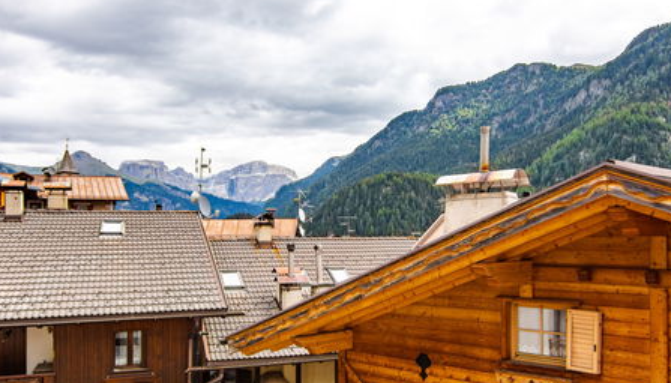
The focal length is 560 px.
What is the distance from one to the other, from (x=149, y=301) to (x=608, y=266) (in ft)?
35.6

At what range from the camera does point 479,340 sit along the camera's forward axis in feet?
24.3

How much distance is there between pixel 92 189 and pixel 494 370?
146ft

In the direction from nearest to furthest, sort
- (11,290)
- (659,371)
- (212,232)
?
(659,371) < (11,290) < (212,232)

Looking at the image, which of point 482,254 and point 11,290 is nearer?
point 482,254

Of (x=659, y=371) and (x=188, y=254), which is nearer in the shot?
(x=659, y=371)

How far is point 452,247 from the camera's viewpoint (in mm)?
6655

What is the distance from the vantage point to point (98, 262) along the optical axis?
15.4 meters

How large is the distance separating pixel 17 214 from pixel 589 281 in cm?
1694

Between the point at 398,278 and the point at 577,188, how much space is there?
2418 millimetres

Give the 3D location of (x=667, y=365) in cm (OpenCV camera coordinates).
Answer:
(357, 189, 598)

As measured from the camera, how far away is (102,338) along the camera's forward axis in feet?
43.8

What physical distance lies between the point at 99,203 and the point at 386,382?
43087 mm

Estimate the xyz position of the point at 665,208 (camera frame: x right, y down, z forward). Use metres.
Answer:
(2.98, 0.16, 5.13)

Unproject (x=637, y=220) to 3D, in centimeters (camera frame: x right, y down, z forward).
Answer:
(316, 31, 593)

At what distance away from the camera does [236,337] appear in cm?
830

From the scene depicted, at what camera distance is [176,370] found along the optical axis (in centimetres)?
1382

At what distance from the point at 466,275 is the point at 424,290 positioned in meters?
0.58

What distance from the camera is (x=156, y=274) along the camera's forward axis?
15.1 metres

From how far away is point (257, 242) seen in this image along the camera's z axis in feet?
69.9

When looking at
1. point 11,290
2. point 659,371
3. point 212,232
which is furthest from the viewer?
point 212,232

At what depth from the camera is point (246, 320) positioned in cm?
1635

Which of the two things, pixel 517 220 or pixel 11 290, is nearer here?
pixel 517 220
